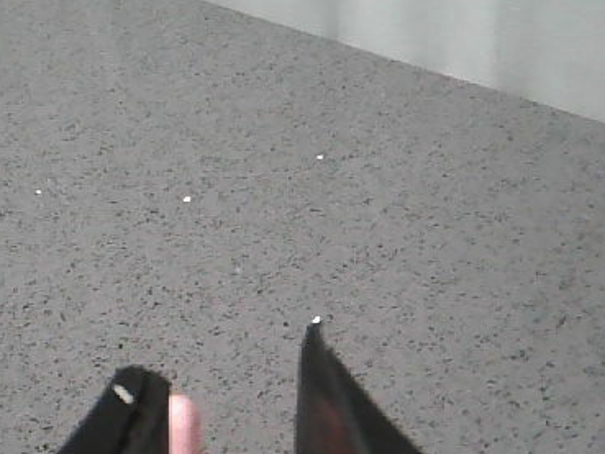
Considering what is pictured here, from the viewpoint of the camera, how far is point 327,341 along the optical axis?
0.422 metres

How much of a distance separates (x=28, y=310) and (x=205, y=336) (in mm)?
102

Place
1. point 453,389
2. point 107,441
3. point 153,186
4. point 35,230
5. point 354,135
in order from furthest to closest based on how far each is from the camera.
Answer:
1. point 354,135
2. point 153,186
3. point 35,230
4. point 453,389
5. point 107,441

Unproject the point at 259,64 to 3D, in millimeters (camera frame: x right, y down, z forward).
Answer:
(-34, -130, 640)

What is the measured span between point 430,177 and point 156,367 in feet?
0.733

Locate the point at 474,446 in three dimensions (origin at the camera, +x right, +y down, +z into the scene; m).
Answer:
(0.076, 0.098, 0.379)

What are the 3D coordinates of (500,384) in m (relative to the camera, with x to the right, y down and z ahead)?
(0.094, 0.075, 0.406)

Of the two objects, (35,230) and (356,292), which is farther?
(35,230)

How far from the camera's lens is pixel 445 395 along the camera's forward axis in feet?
1.313

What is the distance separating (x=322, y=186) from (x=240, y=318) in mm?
125

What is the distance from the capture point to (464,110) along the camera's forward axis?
1.929 feet

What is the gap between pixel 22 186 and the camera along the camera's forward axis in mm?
521

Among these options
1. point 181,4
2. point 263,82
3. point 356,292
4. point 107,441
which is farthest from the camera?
point 181,4

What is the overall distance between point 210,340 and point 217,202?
0.378 ft

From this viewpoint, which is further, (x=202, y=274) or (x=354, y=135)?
(x=354, y=135)

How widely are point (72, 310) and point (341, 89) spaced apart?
10.96 inches

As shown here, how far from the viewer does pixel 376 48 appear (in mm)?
653

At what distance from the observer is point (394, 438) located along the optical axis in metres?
0.091

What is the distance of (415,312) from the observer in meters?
0.441

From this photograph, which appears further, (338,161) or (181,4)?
(181,4)

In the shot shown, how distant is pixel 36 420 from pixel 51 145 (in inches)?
9.30

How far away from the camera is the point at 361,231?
490 millimetres

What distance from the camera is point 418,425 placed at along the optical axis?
0.387m
